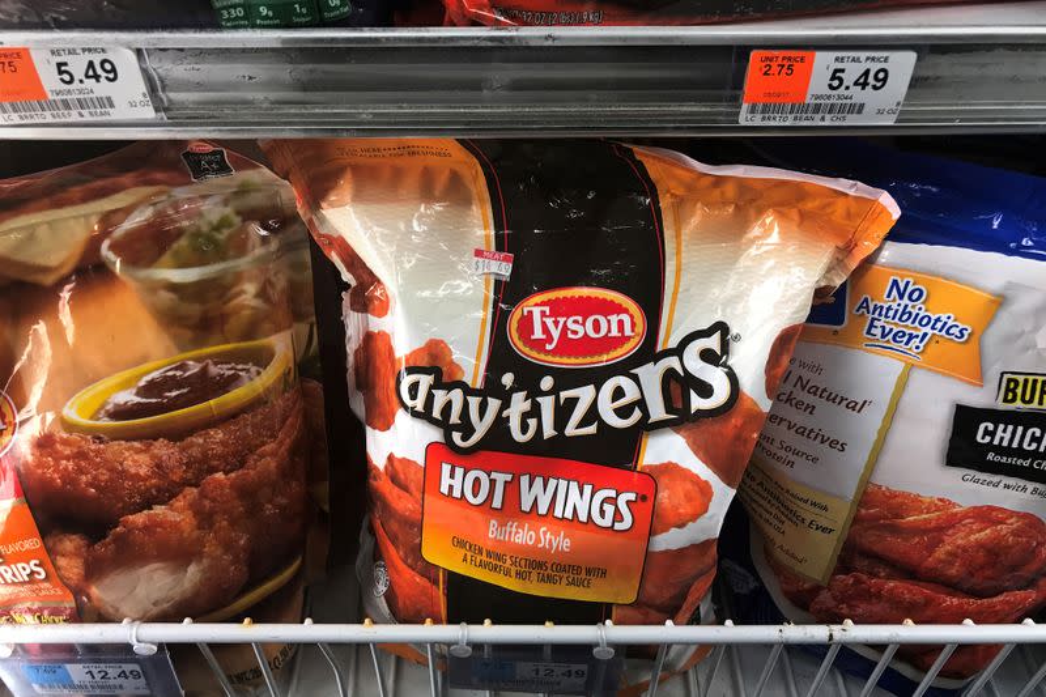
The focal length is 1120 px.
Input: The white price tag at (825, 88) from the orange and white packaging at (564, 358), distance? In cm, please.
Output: About 17.7 centimeters.
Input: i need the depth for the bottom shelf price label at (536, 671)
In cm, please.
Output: Roughly 55.1 centimeters.
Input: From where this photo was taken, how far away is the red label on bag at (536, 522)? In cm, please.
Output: The depth is 56.3 centimeters.
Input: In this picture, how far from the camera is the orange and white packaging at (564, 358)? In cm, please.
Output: I'd say 54.9 centimeters.
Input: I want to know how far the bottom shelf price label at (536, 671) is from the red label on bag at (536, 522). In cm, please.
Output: Estimated: 7.2 centimeters.
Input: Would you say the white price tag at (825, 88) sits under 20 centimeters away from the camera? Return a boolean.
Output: False
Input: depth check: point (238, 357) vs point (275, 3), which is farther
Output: Point (238, 357) is more distant.
